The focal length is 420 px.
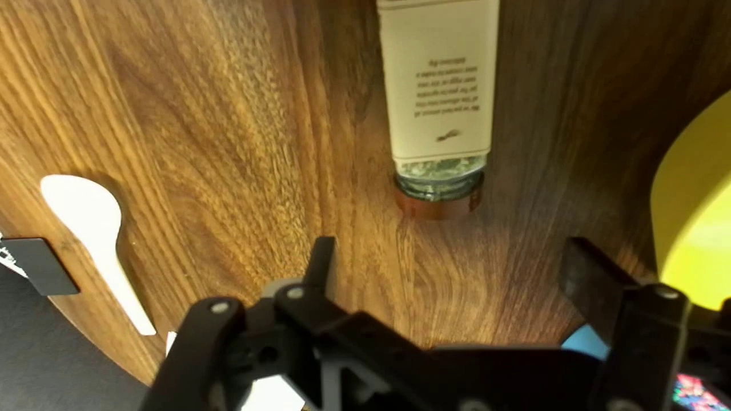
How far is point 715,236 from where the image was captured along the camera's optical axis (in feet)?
0.86

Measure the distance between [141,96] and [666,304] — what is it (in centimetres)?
22.4

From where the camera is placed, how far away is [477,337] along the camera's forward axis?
1.077ft

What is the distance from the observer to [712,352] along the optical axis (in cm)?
11.2

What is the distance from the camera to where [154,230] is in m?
0.25

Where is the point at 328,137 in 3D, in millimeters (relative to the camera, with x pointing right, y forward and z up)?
(-21, 220, 37)

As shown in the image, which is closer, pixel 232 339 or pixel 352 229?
pixel 232 339

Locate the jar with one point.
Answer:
(440,85)

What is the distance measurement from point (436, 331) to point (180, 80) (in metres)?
0.24

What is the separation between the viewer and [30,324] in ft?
3.60

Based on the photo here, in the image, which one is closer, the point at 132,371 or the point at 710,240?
the point at 710,240

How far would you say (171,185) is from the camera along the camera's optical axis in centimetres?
23.5

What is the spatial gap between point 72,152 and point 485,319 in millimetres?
284

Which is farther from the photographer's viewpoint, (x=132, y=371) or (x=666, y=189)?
(x=132, y=371)

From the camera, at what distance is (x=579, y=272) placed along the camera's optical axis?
0.480ft

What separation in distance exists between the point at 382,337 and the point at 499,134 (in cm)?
16.2

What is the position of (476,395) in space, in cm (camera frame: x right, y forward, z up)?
(1.8, 7.1, -3.2)

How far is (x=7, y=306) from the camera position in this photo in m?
1.10
